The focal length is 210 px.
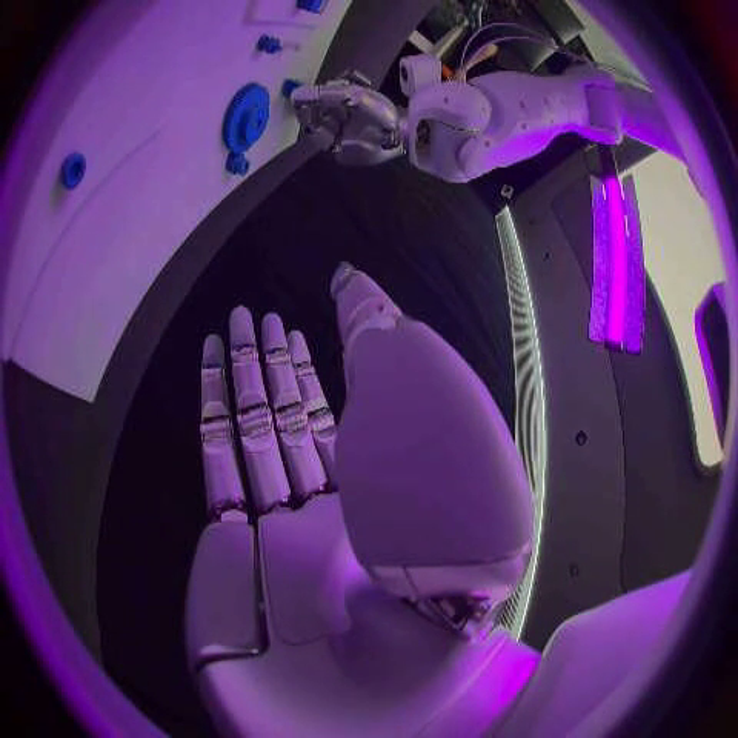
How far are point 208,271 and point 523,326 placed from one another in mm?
1753

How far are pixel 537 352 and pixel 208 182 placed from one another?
5.439 ft

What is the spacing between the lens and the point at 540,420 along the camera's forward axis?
37.31 inches

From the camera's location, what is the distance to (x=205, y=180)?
13.9cm

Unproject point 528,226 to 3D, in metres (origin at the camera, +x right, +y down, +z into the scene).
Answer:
(1.680, -1.154, 1.521)

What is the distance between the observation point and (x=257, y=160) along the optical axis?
20.4 centimetres

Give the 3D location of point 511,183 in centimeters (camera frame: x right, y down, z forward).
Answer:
(177.8, -177.4, 172.5)

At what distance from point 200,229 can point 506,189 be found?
2.997 meters

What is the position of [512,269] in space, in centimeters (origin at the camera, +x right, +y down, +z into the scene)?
(137.7, -72.6, 153.3)

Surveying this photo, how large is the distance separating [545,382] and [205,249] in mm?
1592

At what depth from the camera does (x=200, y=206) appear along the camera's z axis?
0.508 feet

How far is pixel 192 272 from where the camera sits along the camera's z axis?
21.6 cm

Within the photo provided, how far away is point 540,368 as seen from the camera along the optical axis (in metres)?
1.061

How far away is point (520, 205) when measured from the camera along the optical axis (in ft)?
5.545

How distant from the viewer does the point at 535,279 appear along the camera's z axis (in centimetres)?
130.0

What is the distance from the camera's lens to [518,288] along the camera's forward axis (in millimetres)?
1412
